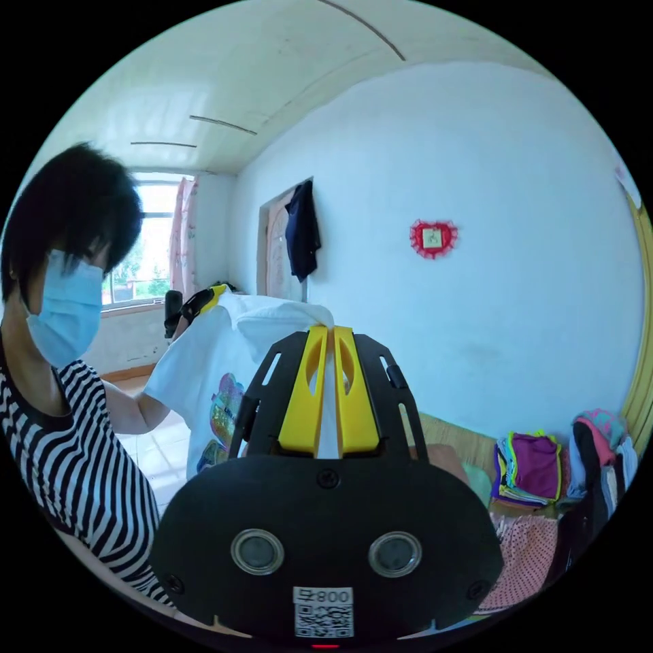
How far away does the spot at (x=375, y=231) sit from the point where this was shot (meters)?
1.19 meters.
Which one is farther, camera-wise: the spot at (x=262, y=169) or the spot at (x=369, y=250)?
The spot at (x=262, y=169).
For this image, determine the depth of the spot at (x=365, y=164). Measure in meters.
1.10 meters.
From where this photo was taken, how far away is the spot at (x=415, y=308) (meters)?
1.12 meters.
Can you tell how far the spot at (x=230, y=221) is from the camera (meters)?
2.79 meters.
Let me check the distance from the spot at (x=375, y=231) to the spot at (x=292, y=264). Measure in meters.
0.75 meters.
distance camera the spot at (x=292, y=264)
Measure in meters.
1.58 meters.
